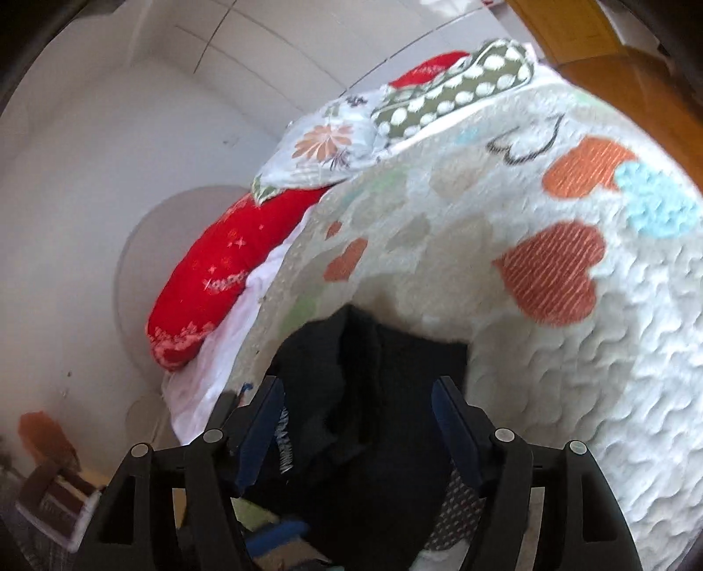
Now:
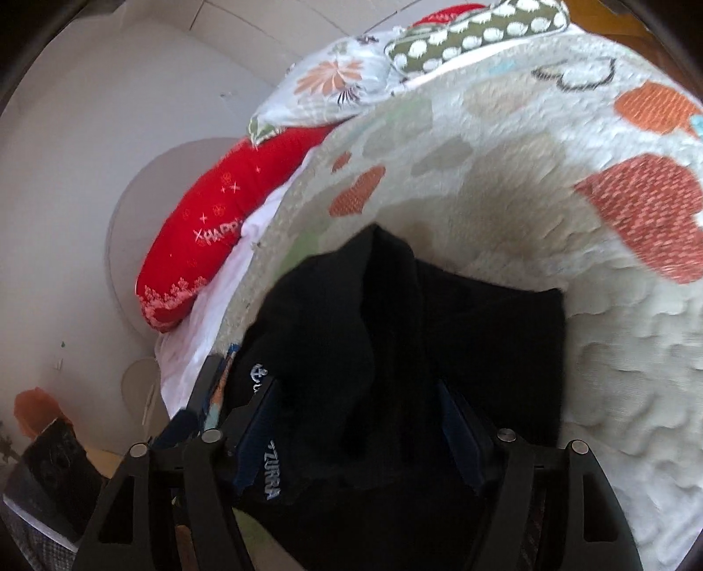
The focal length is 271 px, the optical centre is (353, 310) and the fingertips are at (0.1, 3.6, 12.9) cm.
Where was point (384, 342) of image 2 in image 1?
[354, 377]
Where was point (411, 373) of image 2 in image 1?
[370, 394]
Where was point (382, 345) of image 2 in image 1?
[353, 379]
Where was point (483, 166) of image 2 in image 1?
[435, 245]
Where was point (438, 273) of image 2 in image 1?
[393, 334]
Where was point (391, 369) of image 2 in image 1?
[359, 392]
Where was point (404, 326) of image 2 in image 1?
[366, 367]
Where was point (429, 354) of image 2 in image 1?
[381, 383]
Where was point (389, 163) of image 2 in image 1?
[371, 235]
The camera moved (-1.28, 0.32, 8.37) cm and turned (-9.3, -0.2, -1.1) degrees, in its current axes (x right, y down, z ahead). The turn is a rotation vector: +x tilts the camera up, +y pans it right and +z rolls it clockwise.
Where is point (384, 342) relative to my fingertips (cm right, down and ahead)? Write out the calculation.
In image 1: (354, 377)
Lens distortion: small
With the camera's turn undone = (354, 377) rotated by (9.3, 0.2, 1.1) degrees = (354, 332)
Parallax in x = 354 - 384 = -30 px
Pixels from centre = 354 - 353 = 1 px
Depth = (focal length * move right - pixels from centre * move ahead) / parallax = (271 * (-1.28) - 1 * 8.37) / (-30) = (-346.88 - 8.37) / (-30) = -355.25 / (-30) = 11.8 cm
Right of the camera = (x - centre x) * depth / focal length = (384 - 353) * 11.8 / 271 = 1.3 cm
Down from the camera = (y - centre y) * depth / focal length = (342 - 310) * 11.8 / 271 = 1.4 cm
Offset = (right, down, depth) - fingertips = (1.3, 1.4, 11.8) - (0.1, 3.6, 12.9) = (1.2, -2.2, -1.1) cm
If I closed now, would that point be between the fingertips? no
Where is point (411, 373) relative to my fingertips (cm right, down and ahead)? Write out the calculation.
In image 1: (370, 394)
Lens distortion: small
With the camera's turn undone = (370, 394) rotated by (9.3, 0.2, 1.1) degrees = (369, 348)
Parallax in x = 369 - 411 = -42 px
Pixels from centre = 369 - 353 = 16 px
Depth = (focal length * move right - pixels from centre * move ahead) / parallax = (271 * (-1.28) - 16 * 8.37) / (-42) = (-346.88 - 133.92) / (-42) = -480.8 / (-42) = 11.4 cm
Right of the camera = (x - centre x) * depth / focal length = (411 - 353) * 11.4 / 271 = 2.4 cm
Down from the camera = (y - centre y) * depth / focal length = (373 - 310) * 11.4 / 271 = 2.7 cm
Offset = (right, down, depth) - fingertips = (2.4, 2.7, 11.4) - (0.1, 3.6, 12.9) = (2.3, -0.9, -1.5) cm
If I closed now, would that point be between the fingertips? maybe
